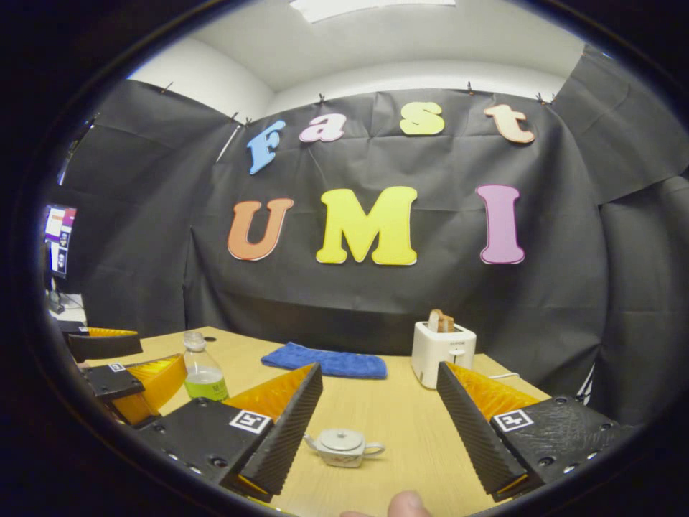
1. Looking at this photo, what's the depth of pixel x=247, y=274?
A) 900 mm
B) 1826 mm
A) 900 mm
2. What's the range from the camera to pixel x=301, y=355?
A) 375 mm
B) 217 mm
C) 125 mm
D) 649 mm
D) 649 mm
3. At what distance from the camera does pixel x=442, y=166 appear?
A) 756 mm
B) 435 mm
A) 756 mm
4. Find the depth of pixel x=252, y=342.
A) 273 mm
B) 462 mm
C) 779 mm
C) 779 mm
5. Pixel x=552, y=173 is it farther from camera than pixel x=207, y=176?
A) Yes
B) No
B) No
